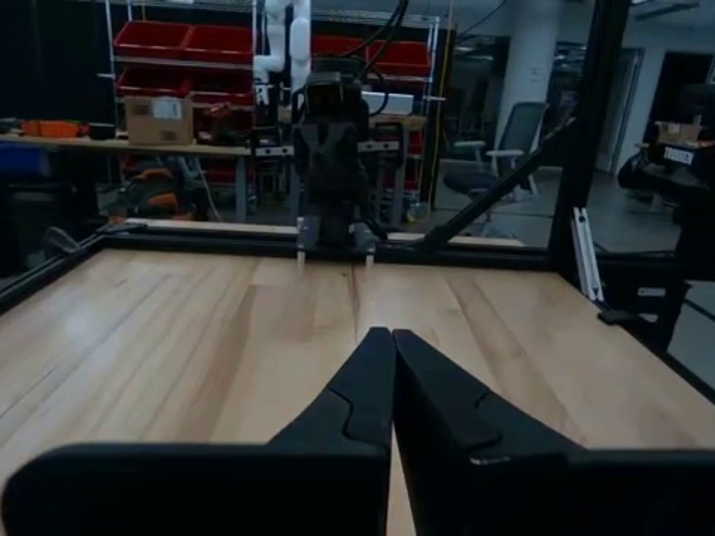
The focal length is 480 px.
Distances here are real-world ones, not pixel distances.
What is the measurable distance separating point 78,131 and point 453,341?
3.00 m

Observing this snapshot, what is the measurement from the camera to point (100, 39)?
11.517ft

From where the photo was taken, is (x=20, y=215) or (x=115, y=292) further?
(x=20, y=215)

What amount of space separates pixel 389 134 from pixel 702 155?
1.695ft

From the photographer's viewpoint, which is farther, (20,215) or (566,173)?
(20,215)

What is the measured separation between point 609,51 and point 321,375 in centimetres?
61.0

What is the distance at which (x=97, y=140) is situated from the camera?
9.249 feet

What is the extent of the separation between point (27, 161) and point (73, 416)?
3234 mm

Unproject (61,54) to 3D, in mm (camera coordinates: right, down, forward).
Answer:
(-2144, -1549, 3468)

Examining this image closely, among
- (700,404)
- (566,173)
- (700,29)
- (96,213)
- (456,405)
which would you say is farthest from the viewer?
(700,29)

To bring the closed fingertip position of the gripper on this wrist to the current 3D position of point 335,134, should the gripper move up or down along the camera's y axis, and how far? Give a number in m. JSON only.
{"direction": "up", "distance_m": 0.171}

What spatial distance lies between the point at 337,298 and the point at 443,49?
4.24 metres

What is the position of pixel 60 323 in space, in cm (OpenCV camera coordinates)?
(-32.7, 6.2, 52.4)

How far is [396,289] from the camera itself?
68.1 cm

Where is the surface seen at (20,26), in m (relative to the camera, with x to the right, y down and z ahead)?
(-2.421, -1.736, 3.431)

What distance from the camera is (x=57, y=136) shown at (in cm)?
279.2

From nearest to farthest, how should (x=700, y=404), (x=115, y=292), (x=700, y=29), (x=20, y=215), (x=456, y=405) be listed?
(x=456, y=405)
(x=700, y=404)
(x=115, y=292)
(x=20, y=215)
(x=700, y=29)

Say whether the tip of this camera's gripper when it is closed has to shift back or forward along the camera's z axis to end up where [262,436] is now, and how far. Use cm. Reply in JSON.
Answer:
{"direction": "forward", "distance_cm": 26.7}

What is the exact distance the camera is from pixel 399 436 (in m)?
0.09

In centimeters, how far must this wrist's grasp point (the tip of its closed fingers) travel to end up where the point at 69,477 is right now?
8.1

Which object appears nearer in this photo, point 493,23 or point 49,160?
point 49,160

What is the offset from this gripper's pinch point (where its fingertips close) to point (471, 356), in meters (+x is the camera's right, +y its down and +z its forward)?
(0.112, 0.075, 0.407)

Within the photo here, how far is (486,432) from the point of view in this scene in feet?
0.20

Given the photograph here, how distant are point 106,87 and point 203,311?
144.18 inches

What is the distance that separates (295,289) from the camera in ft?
2.16

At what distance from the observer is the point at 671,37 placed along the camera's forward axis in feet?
14.96

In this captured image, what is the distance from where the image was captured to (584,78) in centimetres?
70.5
